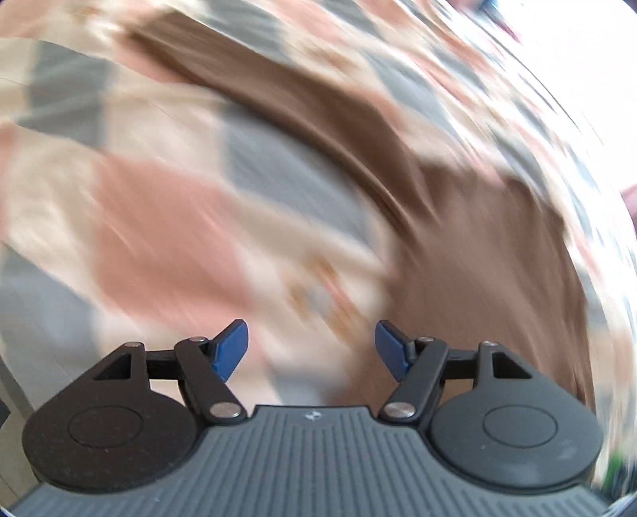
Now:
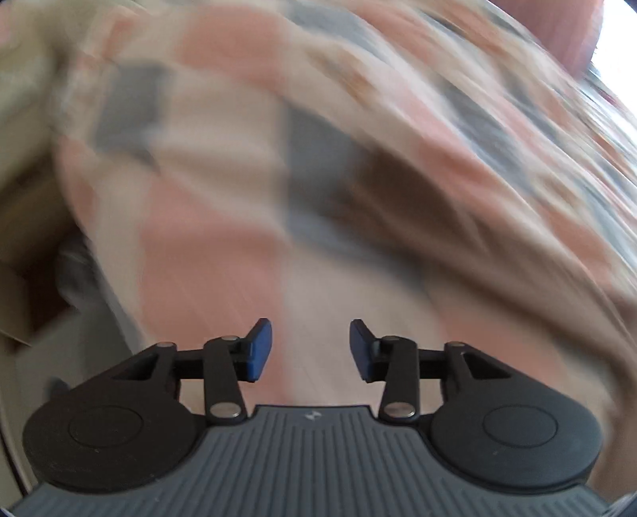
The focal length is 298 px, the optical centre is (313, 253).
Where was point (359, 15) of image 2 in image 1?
out of view
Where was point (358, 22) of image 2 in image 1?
out of view
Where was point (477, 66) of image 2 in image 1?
out of view
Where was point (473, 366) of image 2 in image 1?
on the gripper
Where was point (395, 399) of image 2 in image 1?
on the gripper
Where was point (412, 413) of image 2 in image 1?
on the gripper
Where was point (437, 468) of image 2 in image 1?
on the gripper
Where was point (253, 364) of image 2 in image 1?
on the gripper
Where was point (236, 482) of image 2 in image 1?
on the gripper
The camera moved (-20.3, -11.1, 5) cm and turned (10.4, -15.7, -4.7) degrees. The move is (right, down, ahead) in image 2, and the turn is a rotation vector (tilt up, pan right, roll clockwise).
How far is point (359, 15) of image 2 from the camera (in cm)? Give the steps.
Match in image 1: out of view, so can't triangulate
Estimated depth ~ 35.7 cm
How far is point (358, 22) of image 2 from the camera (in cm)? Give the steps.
Match in image 1: out of view, so can't triangulate
Estimated depth ~ 34.6 cm
